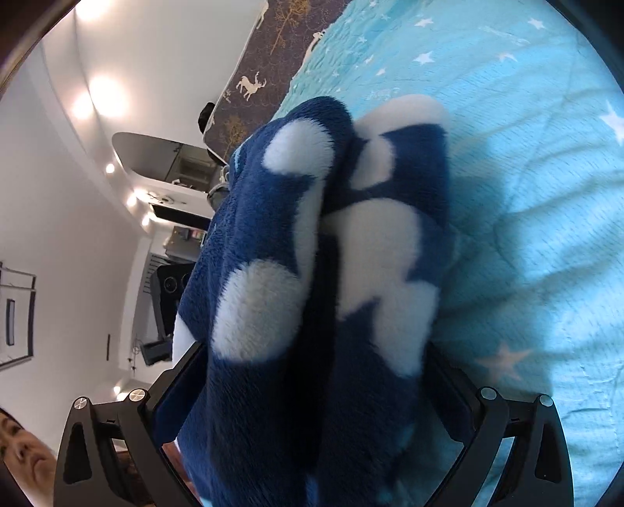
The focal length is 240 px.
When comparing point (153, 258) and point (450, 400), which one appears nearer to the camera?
point (450, 400)

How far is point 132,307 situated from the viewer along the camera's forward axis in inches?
145.72

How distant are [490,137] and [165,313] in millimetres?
310

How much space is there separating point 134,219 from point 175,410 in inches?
175.61

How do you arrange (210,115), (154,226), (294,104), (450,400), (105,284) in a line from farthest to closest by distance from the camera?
(154,226)
(105,284)
(210,115)
(294,104)
(450,400)

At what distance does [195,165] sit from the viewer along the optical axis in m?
3.269

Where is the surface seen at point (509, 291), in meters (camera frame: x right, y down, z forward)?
(0.079, 0.007, 0.073)

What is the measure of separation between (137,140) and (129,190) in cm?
74.3

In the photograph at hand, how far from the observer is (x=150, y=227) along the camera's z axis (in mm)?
3869

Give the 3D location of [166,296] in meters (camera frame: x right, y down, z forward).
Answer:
(-0.163, 0.025, 0.233)

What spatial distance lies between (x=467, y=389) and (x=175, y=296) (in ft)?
0.902

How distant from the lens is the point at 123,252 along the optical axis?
3.346m

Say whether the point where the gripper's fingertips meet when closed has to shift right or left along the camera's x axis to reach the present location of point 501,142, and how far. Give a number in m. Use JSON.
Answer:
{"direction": "right", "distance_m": 0.087}

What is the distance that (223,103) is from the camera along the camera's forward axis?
1105 millimetres

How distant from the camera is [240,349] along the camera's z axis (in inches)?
2.75

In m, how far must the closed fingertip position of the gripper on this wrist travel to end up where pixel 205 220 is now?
4.048

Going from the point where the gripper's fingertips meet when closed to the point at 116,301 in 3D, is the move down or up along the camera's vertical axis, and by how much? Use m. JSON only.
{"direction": "down", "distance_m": 0.475}

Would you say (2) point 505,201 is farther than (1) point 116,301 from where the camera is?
No

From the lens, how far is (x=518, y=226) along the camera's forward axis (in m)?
0.069

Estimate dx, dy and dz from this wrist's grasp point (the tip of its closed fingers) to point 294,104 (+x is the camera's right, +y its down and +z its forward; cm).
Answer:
(-6.6, -61.7, 55.4)

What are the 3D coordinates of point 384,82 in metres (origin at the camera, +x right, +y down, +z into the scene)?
(0.070, -0.187, 0.174)

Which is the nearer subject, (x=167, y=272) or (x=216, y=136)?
(x=167, y=272)

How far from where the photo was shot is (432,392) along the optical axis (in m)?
0.079

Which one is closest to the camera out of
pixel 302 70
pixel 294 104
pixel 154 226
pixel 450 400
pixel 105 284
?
pixel 450 400

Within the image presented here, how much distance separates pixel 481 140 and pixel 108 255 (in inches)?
174.57

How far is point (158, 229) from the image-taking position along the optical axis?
157.39 inches

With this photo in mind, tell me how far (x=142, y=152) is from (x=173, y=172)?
66.8 centimetres
